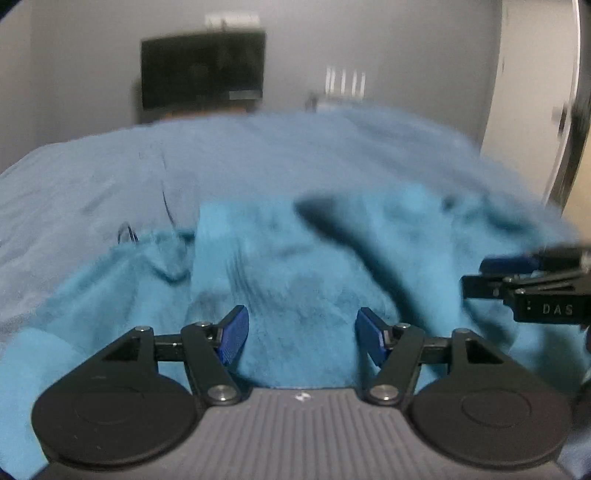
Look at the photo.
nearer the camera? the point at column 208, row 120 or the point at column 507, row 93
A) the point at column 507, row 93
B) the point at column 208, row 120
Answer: B
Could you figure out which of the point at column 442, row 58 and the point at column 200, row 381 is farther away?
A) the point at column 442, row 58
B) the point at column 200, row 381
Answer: A
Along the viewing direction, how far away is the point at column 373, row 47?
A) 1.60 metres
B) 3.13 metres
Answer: A
